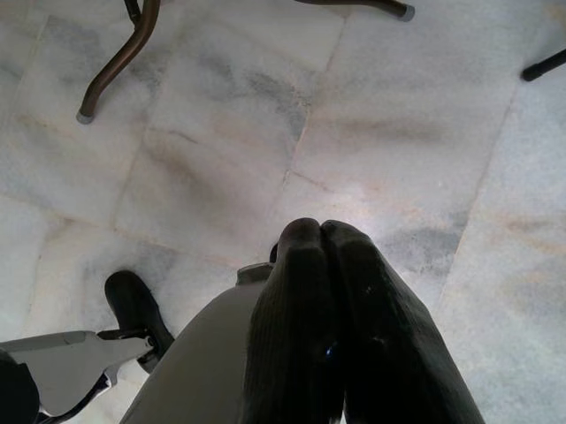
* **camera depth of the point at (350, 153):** 63.8 cm.
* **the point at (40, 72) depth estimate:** 68.3 cm.
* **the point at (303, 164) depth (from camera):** 64.0 cm.
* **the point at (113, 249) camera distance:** 65.2 cm.
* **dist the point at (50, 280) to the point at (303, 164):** 51.3 cm.
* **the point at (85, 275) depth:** 65.3 cm.
